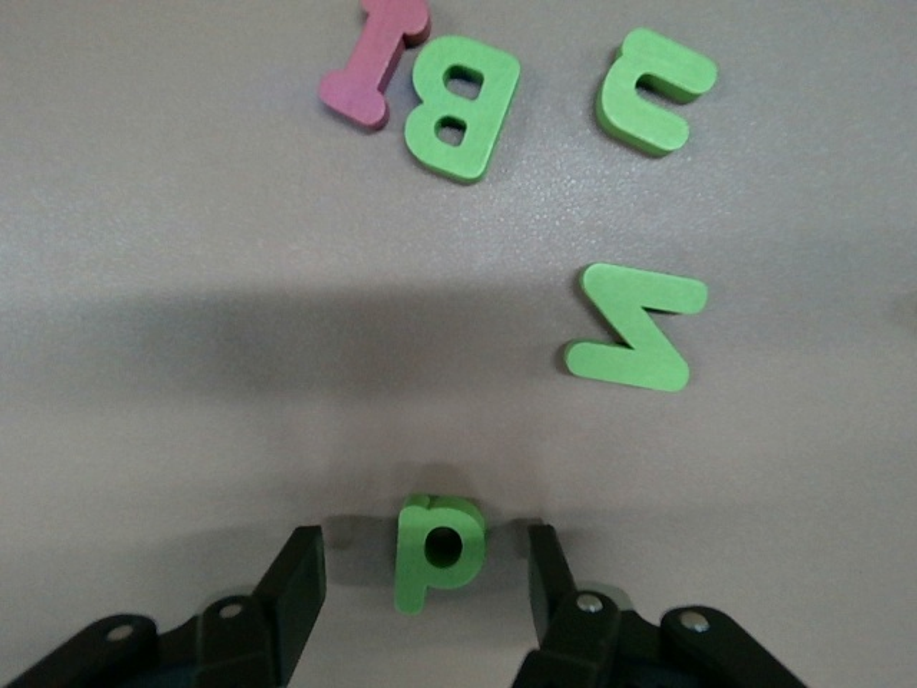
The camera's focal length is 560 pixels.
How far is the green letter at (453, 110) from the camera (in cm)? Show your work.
Physical span ~ 3.1 cm
Edges: (434, 169), (476, 42)
Span in pixels = sqrt((476 - 434)**2 + (169 - 42)**2) = 134 px
Depth = focal length * physical span / span in pixels = 560 * 3.1 / 134 = 13.0 cm
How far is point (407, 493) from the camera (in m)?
0.15
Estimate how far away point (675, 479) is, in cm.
15.1
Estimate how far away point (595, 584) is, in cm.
15.5
